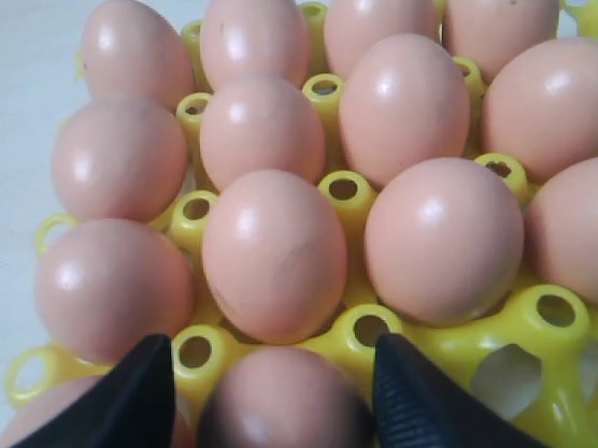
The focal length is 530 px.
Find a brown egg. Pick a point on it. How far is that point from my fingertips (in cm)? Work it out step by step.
Where the fingertips would meet: pixel (273, 374), depth ≈ 12.0 cm
Brown egg: pixel (273, 249), depth ≈ 13.6 cm
Ahead = object depth - fingertip depth = 13.6 - 12.0 = 1.6 cm
Right of the fingertips ≈ 0.0 cm
Down from the fingertips ≈ -2.8 cm
Distance = √(ahead² + right² + down²) = √(1.6² + 0.0² + (-2.8)²) = 3.2 cm
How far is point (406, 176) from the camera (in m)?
0.145
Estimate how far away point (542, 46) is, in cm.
16.6
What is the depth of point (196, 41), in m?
0.219
